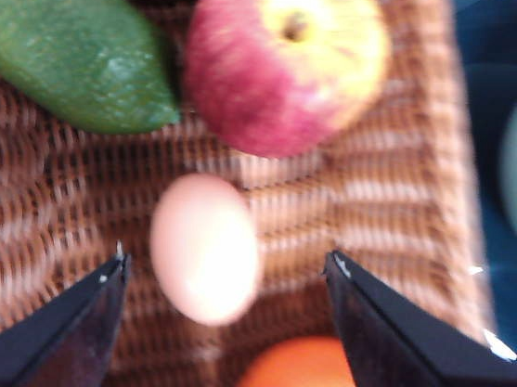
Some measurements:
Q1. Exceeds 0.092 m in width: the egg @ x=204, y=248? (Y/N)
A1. N.

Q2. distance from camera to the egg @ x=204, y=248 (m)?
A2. 0.158 m.

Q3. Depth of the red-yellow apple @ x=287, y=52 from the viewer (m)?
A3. 0.129 m.

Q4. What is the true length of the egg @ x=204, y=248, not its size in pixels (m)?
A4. 0.060 m.

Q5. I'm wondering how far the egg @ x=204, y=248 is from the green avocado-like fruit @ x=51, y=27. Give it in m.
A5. 0.091 m.

